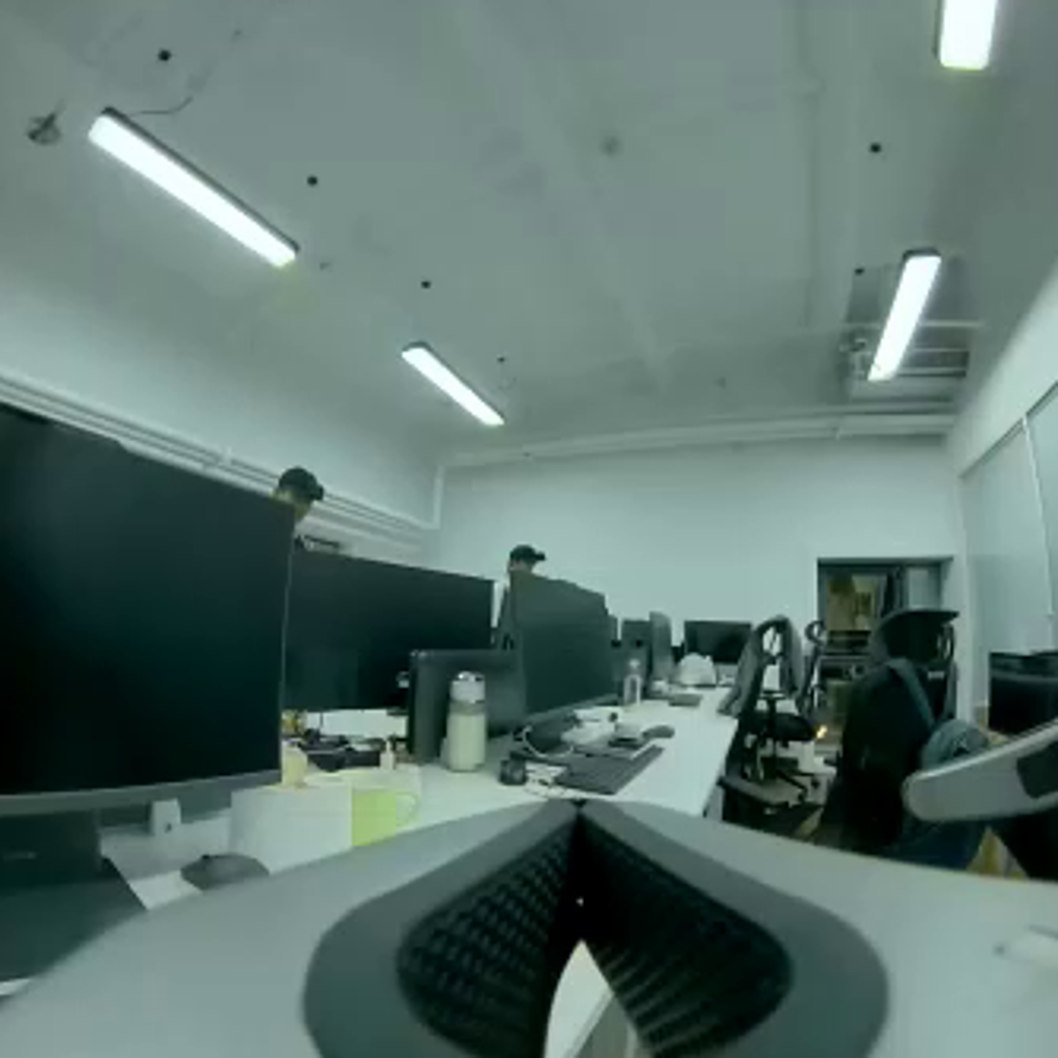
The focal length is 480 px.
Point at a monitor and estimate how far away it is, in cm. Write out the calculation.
Location: (359, 619)
Edges: (381, 706), (393, 564)
Apparent size = √((393 - 381)² + (706 - 564)²) = 143 px
True size ≈ 35.8 cm
Depth = focal length · true size / apparent size = 480 · 35.8 / 143 = 120.2 cm
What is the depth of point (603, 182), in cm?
238.6
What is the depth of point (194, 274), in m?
2.712
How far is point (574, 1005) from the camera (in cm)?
29.5
